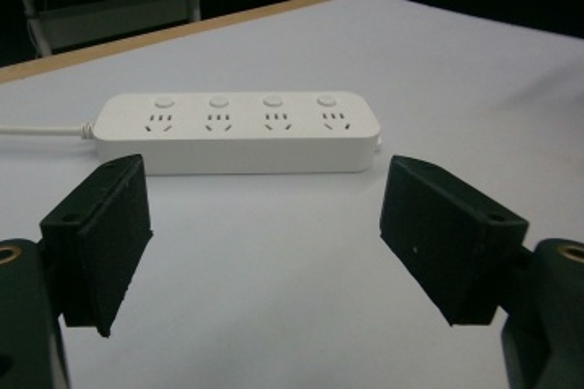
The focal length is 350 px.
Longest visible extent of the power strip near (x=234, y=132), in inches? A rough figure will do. 8 in.
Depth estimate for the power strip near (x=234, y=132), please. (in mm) 247 mm.
